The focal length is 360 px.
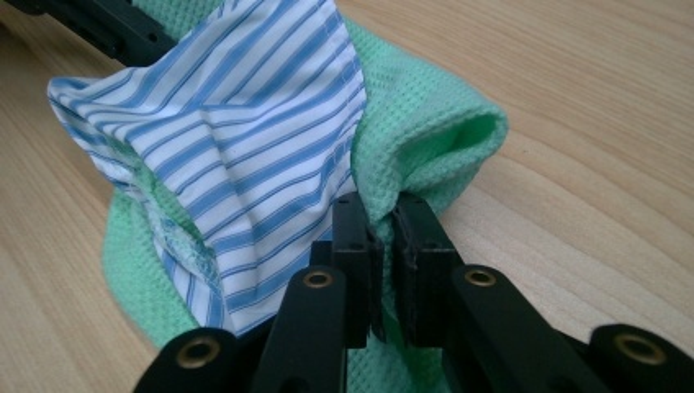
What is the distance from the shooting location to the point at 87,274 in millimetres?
124

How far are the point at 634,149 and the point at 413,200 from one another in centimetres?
10.3

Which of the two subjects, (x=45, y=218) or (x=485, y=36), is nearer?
(x=45, y=218)

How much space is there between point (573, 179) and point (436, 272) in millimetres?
90

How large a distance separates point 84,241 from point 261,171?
0.078 metres

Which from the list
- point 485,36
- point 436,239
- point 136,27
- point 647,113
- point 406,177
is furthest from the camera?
point 485,36

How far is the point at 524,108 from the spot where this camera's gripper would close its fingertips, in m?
0.084

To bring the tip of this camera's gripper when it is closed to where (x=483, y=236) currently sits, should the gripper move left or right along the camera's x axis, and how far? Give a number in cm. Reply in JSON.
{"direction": "right", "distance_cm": 3.8}

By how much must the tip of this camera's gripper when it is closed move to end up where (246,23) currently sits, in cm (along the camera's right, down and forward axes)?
(-4.1, -6.1, 0.0)

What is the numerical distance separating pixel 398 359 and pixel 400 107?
64 millimetres

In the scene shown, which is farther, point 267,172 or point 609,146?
point 609,146

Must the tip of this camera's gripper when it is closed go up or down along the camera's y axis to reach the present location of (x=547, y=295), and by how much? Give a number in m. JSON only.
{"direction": "down", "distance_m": 0.025}

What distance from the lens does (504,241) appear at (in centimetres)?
12.1

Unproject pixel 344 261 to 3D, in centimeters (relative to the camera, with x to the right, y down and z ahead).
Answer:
(0.0, 1.3, 7.4)

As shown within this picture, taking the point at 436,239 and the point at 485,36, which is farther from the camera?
the point at 485,36

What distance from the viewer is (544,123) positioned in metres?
0.141

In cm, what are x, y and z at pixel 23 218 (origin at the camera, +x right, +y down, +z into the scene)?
(-12.3, 0.9, 13.5)

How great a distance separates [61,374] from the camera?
11.0 centimetres

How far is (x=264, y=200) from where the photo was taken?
0.327 feet

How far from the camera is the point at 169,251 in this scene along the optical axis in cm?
9.5

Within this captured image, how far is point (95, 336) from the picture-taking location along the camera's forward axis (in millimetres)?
114

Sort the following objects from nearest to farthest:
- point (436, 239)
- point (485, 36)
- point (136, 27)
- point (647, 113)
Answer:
point (436, 239) → point (136, 27) → point (647, 113) → point (485, 36)

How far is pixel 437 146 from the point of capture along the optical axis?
9.4 centimetres

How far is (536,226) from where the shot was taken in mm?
122

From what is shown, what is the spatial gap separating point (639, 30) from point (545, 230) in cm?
11.7

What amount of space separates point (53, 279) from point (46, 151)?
59 millimetres

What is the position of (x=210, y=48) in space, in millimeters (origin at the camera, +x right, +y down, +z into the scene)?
(-43, -46, 111)
